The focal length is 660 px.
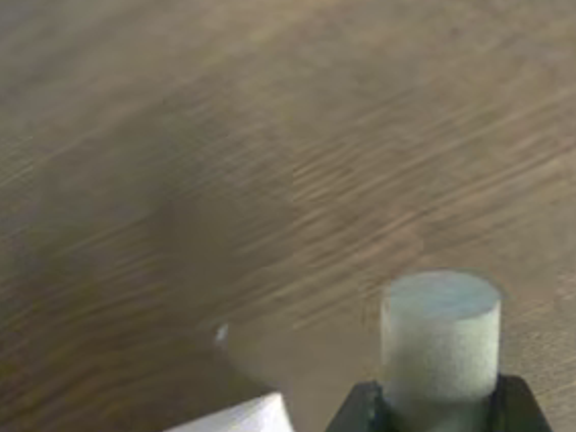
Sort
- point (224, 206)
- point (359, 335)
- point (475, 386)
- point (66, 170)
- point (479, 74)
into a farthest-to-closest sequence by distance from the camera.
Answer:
point (66, 170), point (224, 206), point (359, 335), point (479, 74), point (475, 386)

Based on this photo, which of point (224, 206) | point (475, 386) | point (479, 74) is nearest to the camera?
point (475, 386)

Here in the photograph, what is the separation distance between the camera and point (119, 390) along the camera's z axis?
29.2cm

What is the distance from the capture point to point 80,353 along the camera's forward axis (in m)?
0.300

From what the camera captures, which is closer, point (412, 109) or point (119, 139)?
point (412, 109)

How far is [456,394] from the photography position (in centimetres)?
8.2

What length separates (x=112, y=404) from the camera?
29.3 centimetres

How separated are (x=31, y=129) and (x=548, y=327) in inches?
9.11

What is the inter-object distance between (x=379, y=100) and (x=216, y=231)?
0.083 metres

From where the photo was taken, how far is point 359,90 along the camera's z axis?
0.248m

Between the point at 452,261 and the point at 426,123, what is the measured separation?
52 millimetres

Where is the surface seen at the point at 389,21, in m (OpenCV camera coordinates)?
(0.038, -0.073, 0.243)

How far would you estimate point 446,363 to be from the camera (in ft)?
0.266

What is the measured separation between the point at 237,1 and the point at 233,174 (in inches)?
2.74

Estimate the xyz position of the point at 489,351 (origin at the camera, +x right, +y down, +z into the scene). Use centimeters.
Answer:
(2.6, 1.7, 8.3)

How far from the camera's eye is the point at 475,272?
23.1 cm

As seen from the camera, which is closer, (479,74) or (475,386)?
(475,386)

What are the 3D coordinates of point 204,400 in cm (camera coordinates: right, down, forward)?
(-3.1, 7.2, 27.6)

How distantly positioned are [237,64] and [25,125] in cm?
10.3

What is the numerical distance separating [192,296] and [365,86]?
0.108m

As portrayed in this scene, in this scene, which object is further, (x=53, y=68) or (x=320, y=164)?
(x=53, y=68)

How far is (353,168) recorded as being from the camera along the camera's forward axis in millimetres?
250

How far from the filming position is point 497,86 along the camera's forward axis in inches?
8.93
